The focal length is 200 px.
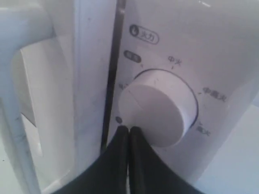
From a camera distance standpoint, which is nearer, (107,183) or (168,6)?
(107,183)

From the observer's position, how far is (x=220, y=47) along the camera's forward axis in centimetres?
9.3

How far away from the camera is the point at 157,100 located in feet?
0.327

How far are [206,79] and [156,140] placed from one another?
0.042 m

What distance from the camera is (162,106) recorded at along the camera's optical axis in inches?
3.91

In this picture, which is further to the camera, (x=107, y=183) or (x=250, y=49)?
(x=250, y=49)

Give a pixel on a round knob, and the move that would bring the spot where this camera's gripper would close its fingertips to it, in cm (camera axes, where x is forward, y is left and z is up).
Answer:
(157, 115), offset (-1.7, -1.5, 1.8)

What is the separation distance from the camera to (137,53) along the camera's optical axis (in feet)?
0.372

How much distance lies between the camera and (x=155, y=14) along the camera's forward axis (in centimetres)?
10.1

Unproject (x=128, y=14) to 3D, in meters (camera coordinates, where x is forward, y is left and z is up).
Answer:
(0.106, 0.000, 0.040)

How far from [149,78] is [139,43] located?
2.1 cm

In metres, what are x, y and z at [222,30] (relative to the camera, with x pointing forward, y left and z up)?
(0.091, -0.042, 0.026)

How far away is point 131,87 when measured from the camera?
105mm

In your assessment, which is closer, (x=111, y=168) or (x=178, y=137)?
(x=111, y=168)

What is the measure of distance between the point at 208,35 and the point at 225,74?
20 millimetres

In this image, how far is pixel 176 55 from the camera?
0.103 metres

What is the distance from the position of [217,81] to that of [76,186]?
78 mm

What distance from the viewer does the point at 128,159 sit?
0.099 m
